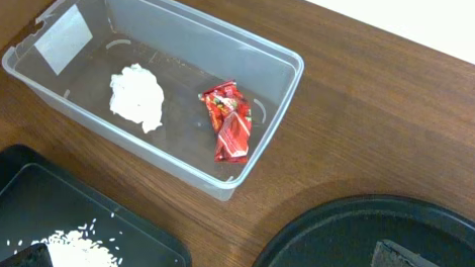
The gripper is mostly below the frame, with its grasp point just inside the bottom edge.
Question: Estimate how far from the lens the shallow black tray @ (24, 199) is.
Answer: 401 millimeters

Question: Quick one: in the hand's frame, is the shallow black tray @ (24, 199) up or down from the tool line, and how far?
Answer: 166 millimeters down

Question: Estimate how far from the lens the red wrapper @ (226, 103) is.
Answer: 428 millimeters

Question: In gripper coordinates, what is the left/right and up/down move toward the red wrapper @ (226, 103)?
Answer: 14 millimeters right, then 70 millimeters down

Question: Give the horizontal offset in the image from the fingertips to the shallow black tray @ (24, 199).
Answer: 235 millimeters left

